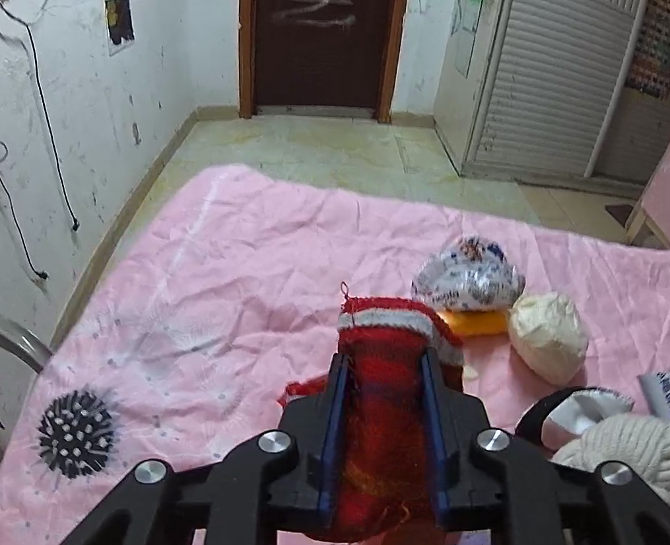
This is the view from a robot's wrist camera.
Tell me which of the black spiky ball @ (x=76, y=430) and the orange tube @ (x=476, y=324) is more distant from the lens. The orange tube
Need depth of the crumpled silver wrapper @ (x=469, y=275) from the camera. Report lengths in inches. Roughly 8.9 inches
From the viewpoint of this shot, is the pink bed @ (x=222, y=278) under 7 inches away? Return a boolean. False
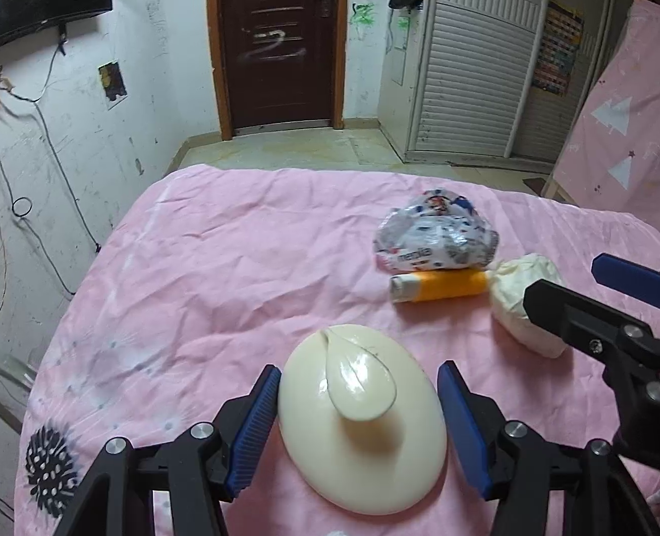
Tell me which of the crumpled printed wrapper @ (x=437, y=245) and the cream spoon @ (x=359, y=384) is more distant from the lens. The crumpled printed wrapper
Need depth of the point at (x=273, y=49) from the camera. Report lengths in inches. Roughly 67.2 inches
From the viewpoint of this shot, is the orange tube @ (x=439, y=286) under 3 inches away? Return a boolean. False
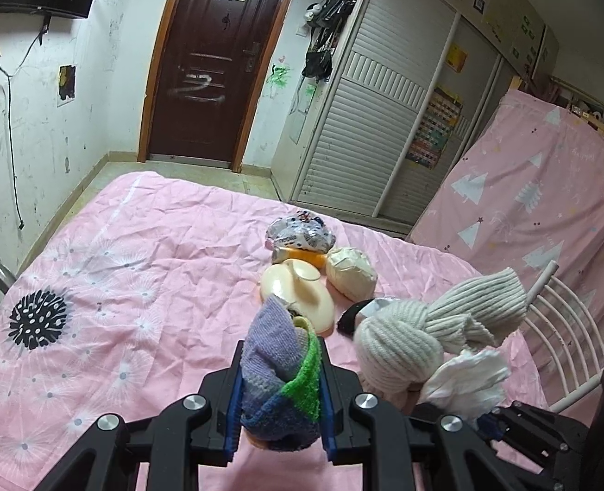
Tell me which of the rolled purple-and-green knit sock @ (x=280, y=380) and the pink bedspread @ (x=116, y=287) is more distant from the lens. The pink bedspread
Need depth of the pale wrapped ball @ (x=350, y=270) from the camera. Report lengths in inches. Roughly 9.6 inches
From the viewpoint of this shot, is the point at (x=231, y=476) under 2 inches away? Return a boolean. False
